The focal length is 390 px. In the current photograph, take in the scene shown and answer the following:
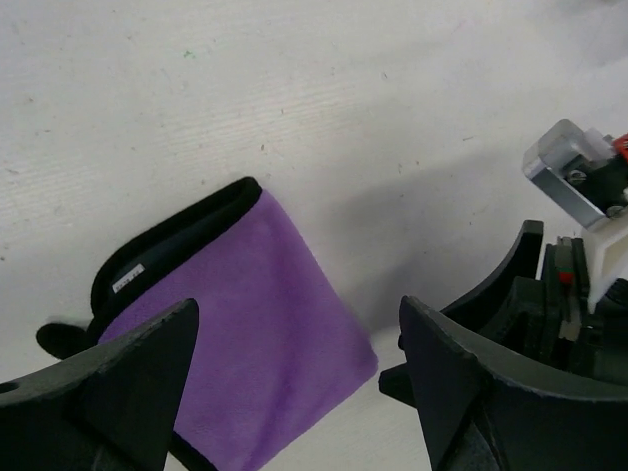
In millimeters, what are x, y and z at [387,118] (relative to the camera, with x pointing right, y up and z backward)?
(53, 84, -278)

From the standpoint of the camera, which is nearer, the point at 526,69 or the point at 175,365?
the point at 175,365

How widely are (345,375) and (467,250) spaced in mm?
139

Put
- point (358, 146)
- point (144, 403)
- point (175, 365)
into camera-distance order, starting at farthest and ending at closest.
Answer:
point (358, 146), point (175, 365), point (144, 403)

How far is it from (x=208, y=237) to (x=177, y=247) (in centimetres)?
1.9

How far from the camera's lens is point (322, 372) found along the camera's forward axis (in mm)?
270

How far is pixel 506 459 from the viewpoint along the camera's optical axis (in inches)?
2.63

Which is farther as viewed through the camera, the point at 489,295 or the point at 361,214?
the point at 361,214

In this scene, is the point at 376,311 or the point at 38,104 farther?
the point at 376,311

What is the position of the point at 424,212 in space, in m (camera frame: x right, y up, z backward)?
(0.084, 0.017, -0.296)

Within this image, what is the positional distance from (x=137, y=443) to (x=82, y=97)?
0.202 m

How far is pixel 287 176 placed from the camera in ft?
0.860

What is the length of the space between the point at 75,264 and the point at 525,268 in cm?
26.1

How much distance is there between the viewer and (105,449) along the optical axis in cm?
8.1

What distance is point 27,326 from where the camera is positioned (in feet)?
0.749

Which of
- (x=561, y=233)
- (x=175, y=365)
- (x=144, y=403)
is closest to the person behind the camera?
(x=144, y=403)

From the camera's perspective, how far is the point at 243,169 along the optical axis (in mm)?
253

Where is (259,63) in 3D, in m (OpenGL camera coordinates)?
(-0.035, 0.109, -0.248)

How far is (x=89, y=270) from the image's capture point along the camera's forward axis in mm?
234

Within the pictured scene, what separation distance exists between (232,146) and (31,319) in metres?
0.157

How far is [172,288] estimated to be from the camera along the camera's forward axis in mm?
234

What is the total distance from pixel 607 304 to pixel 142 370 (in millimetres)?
185

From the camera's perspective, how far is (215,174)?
0.815 feet
